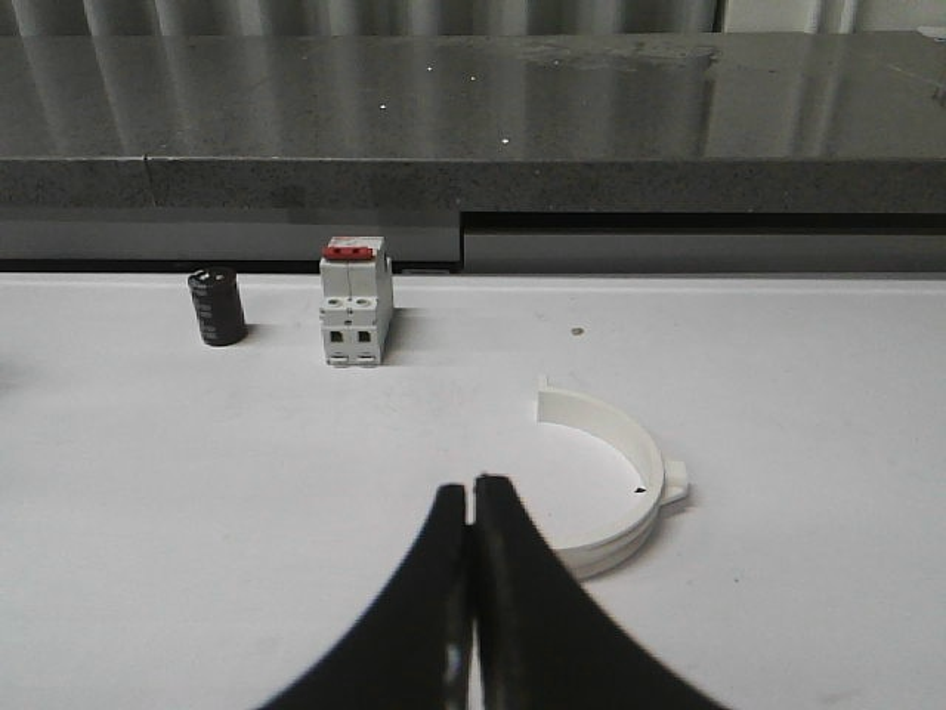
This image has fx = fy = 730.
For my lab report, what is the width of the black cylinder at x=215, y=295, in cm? About 2.8 cm.
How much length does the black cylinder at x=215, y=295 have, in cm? Maybe 5.2 cm.
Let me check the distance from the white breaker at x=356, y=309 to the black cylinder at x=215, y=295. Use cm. Looks like 9.9 cm.
